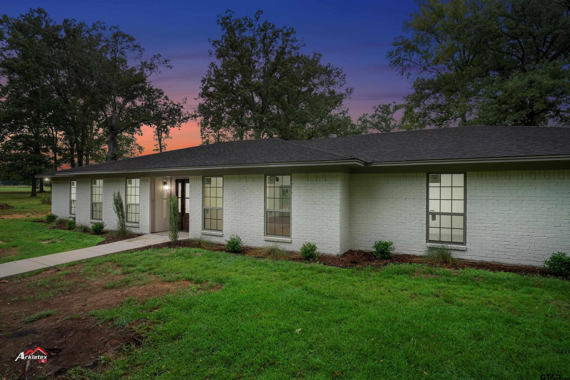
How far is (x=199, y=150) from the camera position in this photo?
12.1 m

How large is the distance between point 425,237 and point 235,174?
6.00 metres

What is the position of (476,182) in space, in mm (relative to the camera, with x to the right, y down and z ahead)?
(4937, -194, 6965)

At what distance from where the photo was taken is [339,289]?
16.1 feet

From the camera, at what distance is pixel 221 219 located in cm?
946

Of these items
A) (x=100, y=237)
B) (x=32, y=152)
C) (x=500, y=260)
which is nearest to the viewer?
(x=500, y=260)

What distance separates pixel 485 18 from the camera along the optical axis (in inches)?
701

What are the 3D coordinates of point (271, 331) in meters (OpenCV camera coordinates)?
(-0.17, 1.81, 3.45)

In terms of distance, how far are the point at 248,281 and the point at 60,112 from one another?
112ft

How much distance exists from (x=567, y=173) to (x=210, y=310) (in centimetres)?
825

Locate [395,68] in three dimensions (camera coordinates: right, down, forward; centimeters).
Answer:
(919, -1010, 2245)

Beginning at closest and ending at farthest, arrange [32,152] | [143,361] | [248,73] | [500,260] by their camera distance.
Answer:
[143,361] → [500,260] → [248,73] → [32,152]

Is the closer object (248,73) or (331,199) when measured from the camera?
(331,199)

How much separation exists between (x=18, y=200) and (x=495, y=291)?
124 feet

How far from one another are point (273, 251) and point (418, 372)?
17.2ft

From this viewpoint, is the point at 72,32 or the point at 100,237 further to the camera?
the point at 72,32

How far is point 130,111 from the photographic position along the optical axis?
1085 inches

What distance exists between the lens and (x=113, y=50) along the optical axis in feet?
81.7

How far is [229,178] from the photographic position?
9.10 meters

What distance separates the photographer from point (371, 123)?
1310 inches

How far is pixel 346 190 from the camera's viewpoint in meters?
7.98

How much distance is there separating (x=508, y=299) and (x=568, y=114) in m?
19.7

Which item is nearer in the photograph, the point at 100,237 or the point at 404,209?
the point at 404,209
